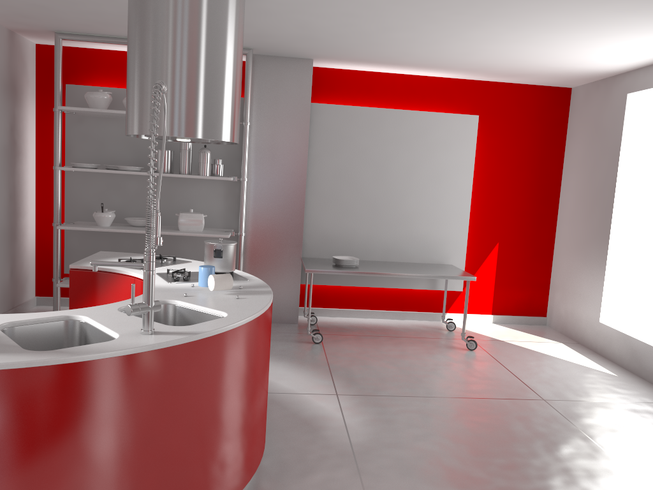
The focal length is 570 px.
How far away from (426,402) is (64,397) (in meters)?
2.65

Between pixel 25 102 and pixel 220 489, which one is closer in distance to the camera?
pixel 220 489

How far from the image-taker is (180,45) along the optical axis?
2.96m

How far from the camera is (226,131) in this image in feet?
10.4

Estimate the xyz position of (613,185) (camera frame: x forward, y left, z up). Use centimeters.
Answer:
(522, -265, 54)

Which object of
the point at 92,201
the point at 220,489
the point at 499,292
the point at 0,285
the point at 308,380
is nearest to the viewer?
the point at 220,489

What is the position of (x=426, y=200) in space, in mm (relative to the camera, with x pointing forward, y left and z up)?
(5745, -1014, 457)

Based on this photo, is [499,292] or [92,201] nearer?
[92,201]

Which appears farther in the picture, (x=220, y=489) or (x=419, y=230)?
(x=419, y=230)

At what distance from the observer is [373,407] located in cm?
374

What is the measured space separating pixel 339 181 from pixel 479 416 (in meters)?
2.76

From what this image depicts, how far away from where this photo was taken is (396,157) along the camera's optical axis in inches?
223

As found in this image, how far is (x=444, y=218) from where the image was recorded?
19.0ft

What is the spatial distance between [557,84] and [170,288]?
4808 mm

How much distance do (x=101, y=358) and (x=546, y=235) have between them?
536cm

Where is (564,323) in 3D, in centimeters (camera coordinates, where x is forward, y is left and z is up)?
(595, -251, -83)

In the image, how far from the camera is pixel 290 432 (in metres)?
3.29

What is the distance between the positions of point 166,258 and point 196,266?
0.75 feet

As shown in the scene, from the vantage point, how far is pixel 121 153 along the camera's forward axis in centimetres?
542

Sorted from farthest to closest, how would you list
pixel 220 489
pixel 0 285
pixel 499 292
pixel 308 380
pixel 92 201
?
pixel 499 292 → pixel 92 201 → pixel 0 285 → pixel 308 380 → pixel 220 489

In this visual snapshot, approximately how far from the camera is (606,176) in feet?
17.5

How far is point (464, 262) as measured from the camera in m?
5.86

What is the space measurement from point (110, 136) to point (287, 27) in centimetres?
217
